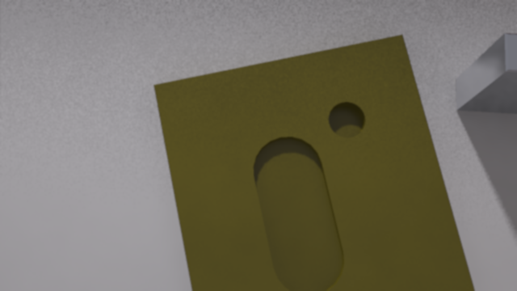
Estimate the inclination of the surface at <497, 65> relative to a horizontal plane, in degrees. 90°
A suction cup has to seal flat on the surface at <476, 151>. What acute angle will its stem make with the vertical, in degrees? 0°
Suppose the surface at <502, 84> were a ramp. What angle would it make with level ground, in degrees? 90°
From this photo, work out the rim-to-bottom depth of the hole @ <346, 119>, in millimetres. 8 millimetres
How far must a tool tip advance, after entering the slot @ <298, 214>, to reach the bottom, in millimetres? 6 millimetres
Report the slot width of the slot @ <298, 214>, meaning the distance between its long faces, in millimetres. 35 millimetres
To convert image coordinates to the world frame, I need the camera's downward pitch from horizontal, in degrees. 78°
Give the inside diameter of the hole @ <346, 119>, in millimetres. 19 millimetres
